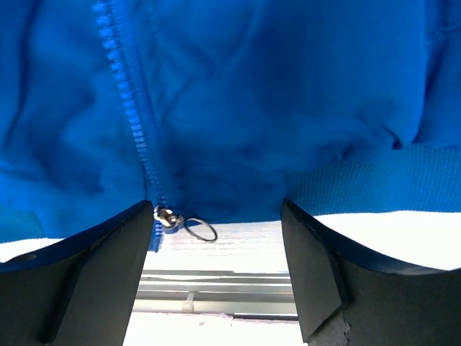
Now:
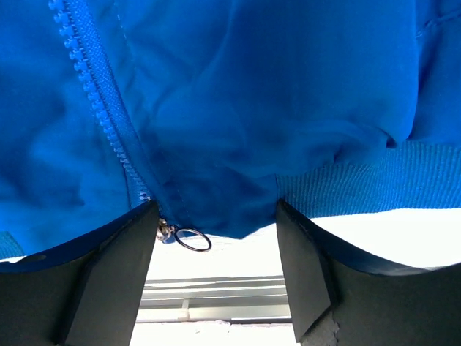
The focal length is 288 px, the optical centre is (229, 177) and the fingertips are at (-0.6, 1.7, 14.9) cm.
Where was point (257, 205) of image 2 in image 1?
[265, 199]
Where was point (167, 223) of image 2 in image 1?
[174, 213]
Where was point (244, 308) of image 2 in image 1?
[248, 304]
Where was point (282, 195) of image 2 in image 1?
[290, 191]
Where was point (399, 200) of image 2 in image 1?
[403, 202]
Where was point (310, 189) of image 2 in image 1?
[318, 186]
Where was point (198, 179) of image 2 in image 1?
[208, 171]
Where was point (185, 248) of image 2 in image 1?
[192, 237]
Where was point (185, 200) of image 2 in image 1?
[194, 191]
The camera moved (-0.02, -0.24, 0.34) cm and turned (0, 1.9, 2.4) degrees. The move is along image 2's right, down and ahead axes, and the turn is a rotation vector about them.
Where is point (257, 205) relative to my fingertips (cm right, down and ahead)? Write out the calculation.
Same point in image 1: (265, 199)
Lens distortion: small
Without the rotation = (265, 199) rotated by (0, -1.9, -2.4) degrees = (256, 198)
Shift in y = 198 - 205 = -7 px, too small to triangulate
Depth ≈ 13.8 cm
Right of the camera = (x - centre x) · depth / focal length = (257 - 229) · 13.8 / 288 = 1.3 cm
Down from the camera = (y - centre y) · depth / focal length = (205 - 177) · 13.8 / 288 = 1.3 cm
From the fingertips = (right, down, depth) - fingertips = (1.3, 1.3, 13.8) - (-0.6, 1.7, 14.9) = (1.9, -0.4, -1.1) cm
Would closing now pinch that exact spot? maybe
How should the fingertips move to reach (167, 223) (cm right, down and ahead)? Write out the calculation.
Same point in image 1: (174, 213)
Lens distortion: small
Without the rotation = (174, 213) rotated by (0, -1.9, -2.4) degrees = (166, 216)
Shift in y = 216 - 223 = -7 px, too small to triangulate
Depth ≈ 15.2 cm
Right of the camera = (x - centre x) · depth / focal length = (167 - 229) · 15.2 / 288 = -3.3 cm
Down from the camera = (y - centre y) · depth / focal length = (223 - 177) · 15.2 / 288 = 2.4 cm
From the fingertips = (right, down, depth) - fingertips = (-3.3, 2.4, 15.2) - (-0.6, 1.7, 14.9) = (-2.7, 0.7, 0.3) cm
Would closing now pinch that exact spot? maybe
